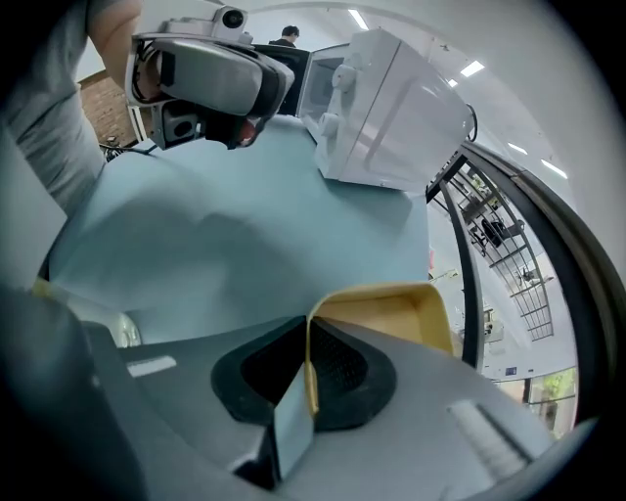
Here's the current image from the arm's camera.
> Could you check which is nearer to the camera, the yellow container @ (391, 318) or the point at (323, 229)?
The yellow container @ (391, 318).
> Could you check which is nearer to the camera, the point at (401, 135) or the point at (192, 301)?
The point at (192, 301).
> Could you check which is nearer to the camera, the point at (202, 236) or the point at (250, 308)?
The point at (250, 308).
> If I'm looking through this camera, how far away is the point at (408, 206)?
13.2 in.
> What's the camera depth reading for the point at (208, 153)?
11.2 in.
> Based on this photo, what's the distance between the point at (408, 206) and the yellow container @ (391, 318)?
12.3 in.
